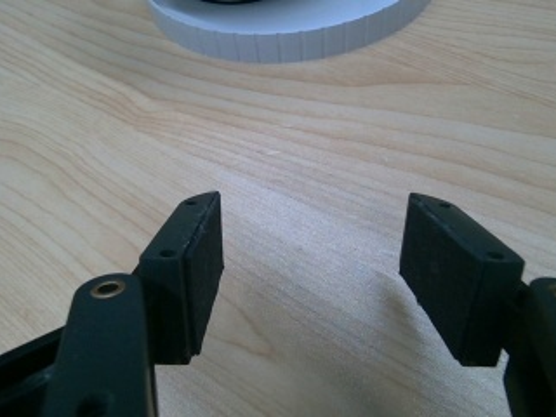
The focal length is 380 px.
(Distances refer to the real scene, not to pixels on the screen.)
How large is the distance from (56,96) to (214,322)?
142 millimetres

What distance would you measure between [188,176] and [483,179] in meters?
0.110

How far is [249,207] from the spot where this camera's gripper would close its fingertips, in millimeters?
33

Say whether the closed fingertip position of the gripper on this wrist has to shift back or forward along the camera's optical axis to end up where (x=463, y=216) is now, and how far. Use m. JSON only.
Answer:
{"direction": "back", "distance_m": 0.027}

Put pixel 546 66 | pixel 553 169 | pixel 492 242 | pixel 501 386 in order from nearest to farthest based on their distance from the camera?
pixel 492 242, pixel 501 386, pixel 553 169, pixel 546 66

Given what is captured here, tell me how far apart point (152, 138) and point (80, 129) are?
1.39 inches

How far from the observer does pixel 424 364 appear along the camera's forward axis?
10.5cm

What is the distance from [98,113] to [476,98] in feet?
0.544

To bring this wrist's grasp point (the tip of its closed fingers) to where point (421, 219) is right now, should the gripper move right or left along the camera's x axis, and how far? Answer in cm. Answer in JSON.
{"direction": "right", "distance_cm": 2.4}

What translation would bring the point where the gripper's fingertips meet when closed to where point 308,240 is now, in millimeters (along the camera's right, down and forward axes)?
(0, 4, 16)

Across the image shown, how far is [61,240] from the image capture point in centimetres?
13.9

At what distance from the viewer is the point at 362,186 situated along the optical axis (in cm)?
13.8

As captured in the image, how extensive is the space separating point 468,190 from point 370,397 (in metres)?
0.078

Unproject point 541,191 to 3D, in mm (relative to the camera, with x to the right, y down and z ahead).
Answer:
(91, -6, 129)

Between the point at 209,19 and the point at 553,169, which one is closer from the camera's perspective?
the point at 553,169

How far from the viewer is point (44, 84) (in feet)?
0.621

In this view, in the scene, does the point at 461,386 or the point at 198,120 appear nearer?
the point at 461,386

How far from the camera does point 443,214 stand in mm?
87

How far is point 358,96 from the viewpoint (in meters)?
0.162

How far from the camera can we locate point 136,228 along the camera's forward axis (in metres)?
0.138

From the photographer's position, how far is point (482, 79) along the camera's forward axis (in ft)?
0.526

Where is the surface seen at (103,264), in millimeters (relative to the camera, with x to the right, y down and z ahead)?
(-61, 20, 131)

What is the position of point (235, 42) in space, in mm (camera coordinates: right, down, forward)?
(-20, -77, 175)

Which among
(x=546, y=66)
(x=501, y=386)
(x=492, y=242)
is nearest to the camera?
(x=492, y=242)

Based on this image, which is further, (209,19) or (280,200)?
(209,19)

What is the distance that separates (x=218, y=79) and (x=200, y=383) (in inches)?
5.14

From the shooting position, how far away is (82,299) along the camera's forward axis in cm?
6.4
